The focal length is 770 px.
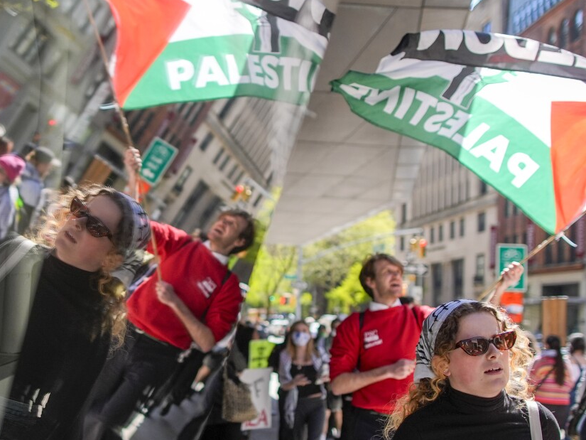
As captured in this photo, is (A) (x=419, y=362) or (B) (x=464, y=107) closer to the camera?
(A) (x=419, y=362)

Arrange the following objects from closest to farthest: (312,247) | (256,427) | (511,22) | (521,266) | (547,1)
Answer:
(521,266)
(256,427)
(511,22)
(547,1)
(312,247)

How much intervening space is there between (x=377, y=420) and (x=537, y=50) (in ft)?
7.70

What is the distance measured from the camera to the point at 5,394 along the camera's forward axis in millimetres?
2388

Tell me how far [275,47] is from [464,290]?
64382 millimetres

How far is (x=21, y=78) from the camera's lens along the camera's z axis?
469 cm

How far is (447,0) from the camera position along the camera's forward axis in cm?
698

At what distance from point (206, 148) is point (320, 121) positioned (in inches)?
221

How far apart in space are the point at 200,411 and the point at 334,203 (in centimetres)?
1041

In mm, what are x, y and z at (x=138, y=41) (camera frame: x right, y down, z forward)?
(-767, -887, 3812)

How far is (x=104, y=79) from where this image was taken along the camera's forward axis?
448 cm

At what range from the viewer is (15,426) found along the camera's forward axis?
243cm

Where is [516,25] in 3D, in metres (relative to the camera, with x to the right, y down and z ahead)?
(2.53, -2.20, 9.20)

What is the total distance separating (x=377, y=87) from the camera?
450 centimetres

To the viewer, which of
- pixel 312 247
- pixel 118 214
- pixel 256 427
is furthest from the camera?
pixel 312 247

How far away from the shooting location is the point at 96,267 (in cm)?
265

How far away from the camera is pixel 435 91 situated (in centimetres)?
456

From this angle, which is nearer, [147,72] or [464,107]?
[147,72]

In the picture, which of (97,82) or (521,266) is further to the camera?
(97,82)

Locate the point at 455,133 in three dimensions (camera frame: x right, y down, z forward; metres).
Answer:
(0.90, -0.48, 4.46)

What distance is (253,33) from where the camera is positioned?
4.05 meters

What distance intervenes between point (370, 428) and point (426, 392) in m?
1.77

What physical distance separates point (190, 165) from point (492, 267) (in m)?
55.1
